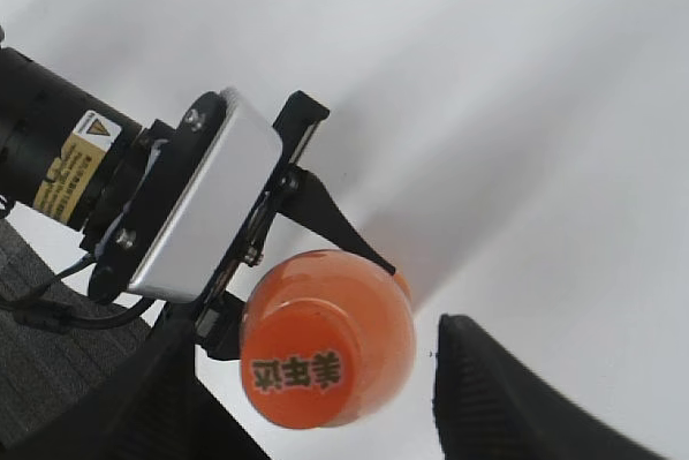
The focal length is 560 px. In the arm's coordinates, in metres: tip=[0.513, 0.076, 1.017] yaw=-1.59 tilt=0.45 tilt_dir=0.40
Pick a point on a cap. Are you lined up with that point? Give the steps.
Cap: at (297, 375)
Going straight down, the gripper lands at: (327, 349)
Offset right in the image ≈ -0.007 m
Offset up in the image ≈ -0.006 m
Image right, in the arm's axes = (cos(yaw), sin(yaw)) = (cos(-1.59), sin(-1.59)) = (-0.019, -1.000)
Image up, in the arm's axes = (-sin(yaw), cos(yaw)) = (1.000, -0.019)
Move = offset right · image right + offset up · image up = -0.007 · (-0.019, -1.000) + (-0.006) · (1.000, -0.019) = (-0.006, 0.007) m
Goal = tip + move = (0.513, 0.076) + (-0.006, 0.007) = (0.507, 0.083) m
Distance to move = √((-0.006)² + 0.007²) = 0.009 m
Lined up (within 0.02 m)? 0.009 < 0.02, so yes
